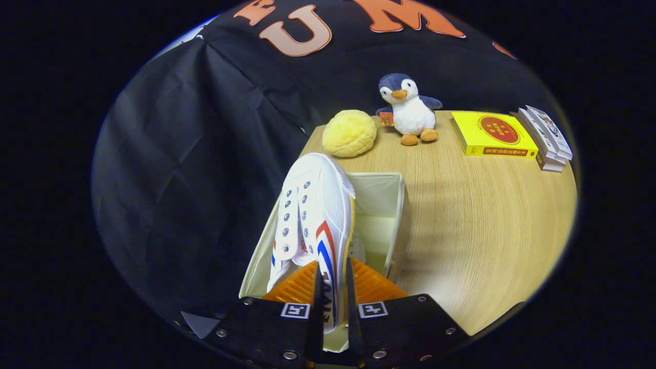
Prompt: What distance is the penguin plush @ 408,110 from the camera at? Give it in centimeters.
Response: 35.9 centimeters

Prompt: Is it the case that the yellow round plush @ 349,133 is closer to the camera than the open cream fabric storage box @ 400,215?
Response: No

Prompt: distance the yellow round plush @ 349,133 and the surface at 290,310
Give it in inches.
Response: 17.3 inches

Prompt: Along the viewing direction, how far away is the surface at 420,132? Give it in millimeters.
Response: 388 millimeters

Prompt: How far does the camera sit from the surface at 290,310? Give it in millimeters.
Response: 60 millimeters

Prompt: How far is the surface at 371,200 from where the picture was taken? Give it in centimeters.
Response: 28.2 centimeters

